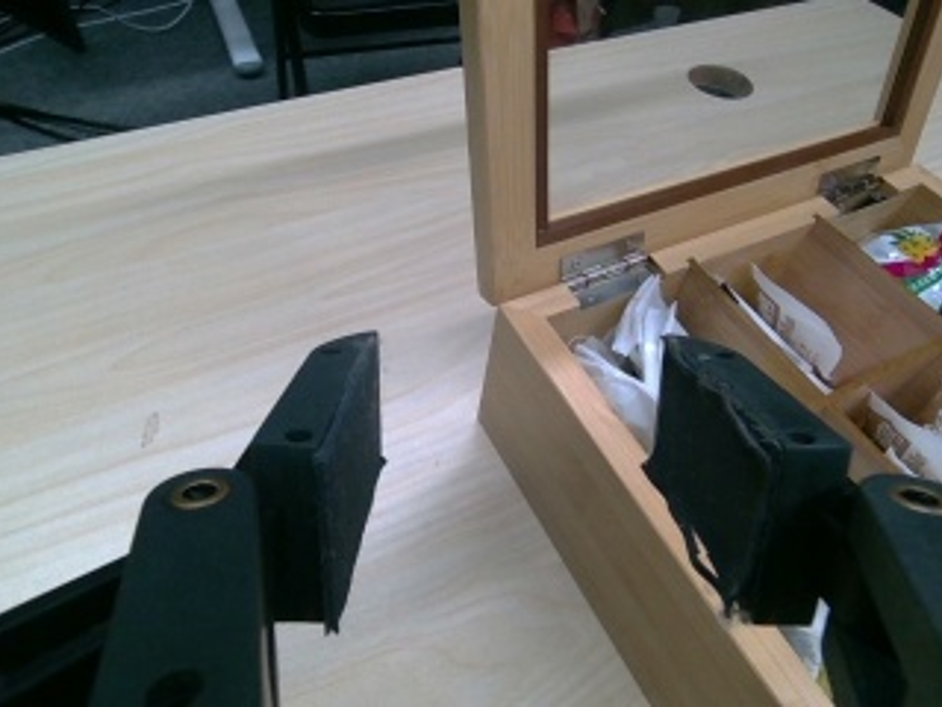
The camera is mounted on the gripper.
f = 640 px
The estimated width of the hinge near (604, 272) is 19 mm.
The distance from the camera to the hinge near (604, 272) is 236 mm.
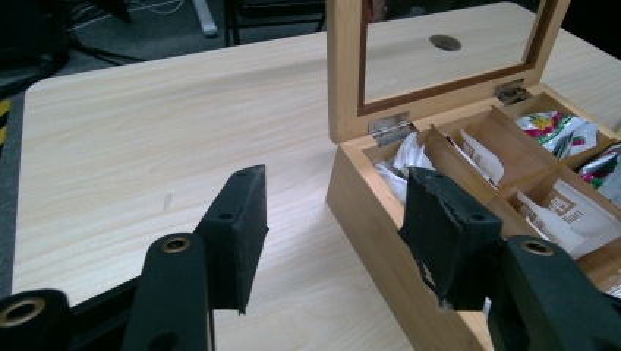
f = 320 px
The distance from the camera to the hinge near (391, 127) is 245 mm.
